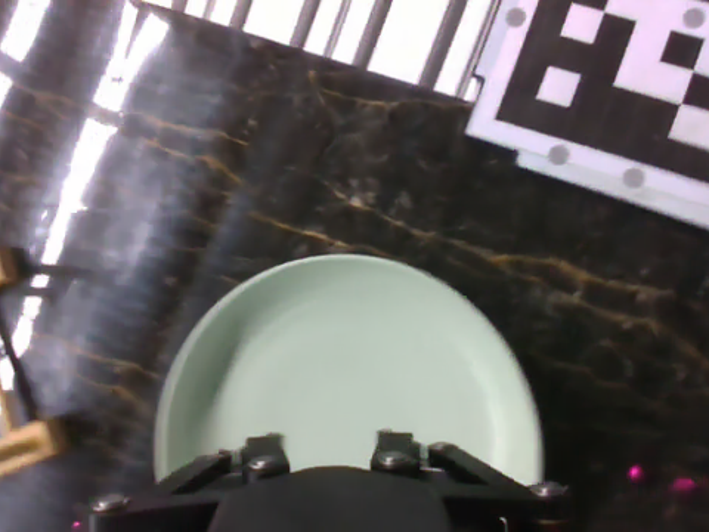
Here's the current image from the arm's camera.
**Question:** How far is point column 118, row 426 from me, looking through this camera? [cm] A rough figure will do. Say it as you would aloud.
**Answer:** Thirty-nine centimetres

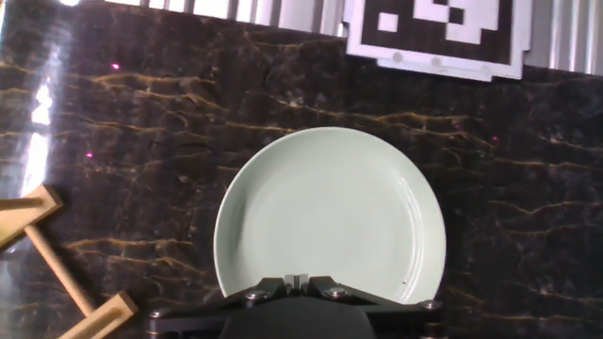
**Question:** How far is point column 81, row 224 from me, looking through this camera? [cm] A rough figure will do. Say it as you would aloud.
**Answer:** Thirty-six centimetres

